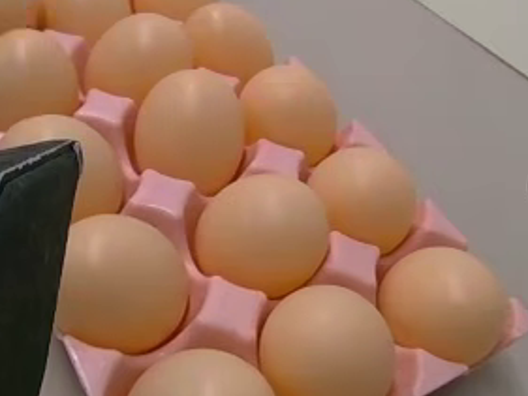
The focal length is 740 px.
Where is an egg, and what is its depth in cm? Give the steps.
Pixel: (327, 355)
Endpoints: (263, 325), (391, 381)
Size in pixels = √((391 - 263)² + (381 - 325)²) = 140 px
Physical size ≈ 3.9 cm
Depth = focal length × physical size / size in pixels = 740 × 3.9 / 140 = 20.6 cm
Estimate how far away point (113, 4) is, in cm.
32.4
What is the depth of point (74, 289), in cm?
20.3
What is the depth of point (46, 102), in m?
0.263
